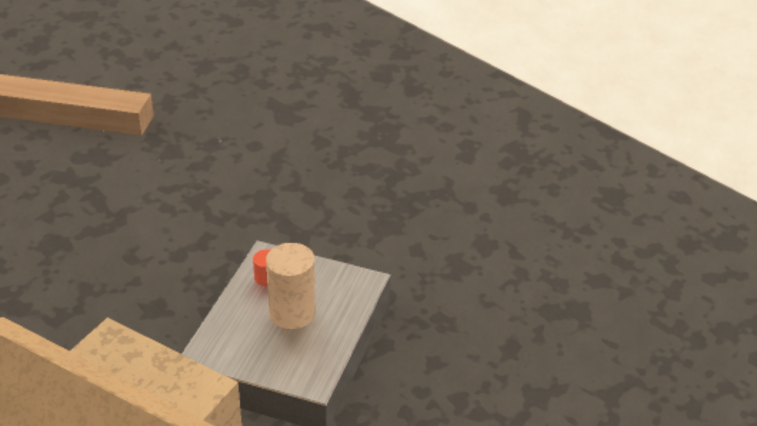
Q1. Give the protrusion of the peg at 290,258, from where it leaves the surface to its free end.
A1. 28 mm

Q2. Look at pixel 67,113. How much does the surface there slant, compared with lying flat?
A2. 90 degrees

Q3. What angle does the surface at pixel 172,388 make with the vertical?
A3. 90 degrees

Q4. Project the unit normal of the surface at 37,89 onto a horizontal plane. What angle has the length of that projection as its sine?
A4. 0 degrees

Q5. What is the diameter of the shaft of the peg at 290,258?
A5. 17 mm

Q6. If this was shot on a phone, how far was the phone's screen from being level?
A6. 49 degrees

